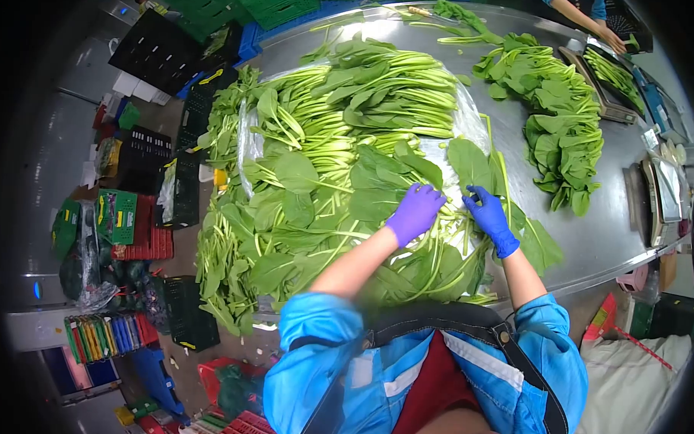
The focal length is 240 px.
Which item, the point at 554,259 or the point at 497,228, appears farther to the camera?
the point at 554,259

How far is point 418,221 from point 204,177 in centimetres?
151.9

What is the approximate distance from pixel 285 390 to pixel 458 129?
64.4 cm

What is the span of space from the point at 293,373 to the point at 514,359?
24.8 centimetres

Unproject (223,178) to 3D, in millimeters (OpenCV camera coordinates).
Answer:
(-584, -188, 994)

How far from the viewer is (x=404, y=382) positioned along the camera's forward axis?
0.175m

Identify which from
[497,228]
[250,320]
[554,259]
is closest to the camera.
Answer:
[497,228]

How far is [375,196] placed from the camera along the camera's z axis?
54.1cm

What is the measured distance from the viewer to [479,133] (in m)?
0.488

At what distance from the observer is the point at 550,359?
145mm

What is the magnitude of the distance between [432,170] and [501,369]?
456 millimetres

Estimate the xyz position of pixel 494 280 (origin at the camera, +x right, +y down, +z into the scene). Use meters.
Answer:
(0.354, 0.148, 0.471)

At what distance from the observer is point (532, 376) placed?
0.149 m

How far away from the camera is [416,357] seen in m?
0.201

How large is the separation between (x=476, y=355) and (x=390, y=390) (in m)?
0.093

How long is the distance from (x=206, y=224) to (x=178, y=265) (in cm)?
167.0

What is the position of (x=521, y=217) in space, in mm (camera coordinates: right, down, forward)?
(431, -6, 469)

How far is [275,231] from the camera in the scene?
0.578m

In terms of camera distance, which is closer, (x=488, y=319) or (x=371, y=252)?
(x=488, y=319)

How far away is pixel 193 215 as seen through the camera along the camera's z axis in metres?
1.626

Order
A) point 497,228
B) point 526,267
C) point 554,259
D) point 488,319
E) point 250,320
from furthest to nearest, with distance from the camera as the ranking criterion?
point 250,320 → point 554,259 → point 497,228 → point 526,267 → point 488,319

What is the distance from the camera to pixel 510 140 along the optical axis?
0.500 meters

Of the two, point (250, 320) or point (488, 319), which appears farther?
point (250, 320)
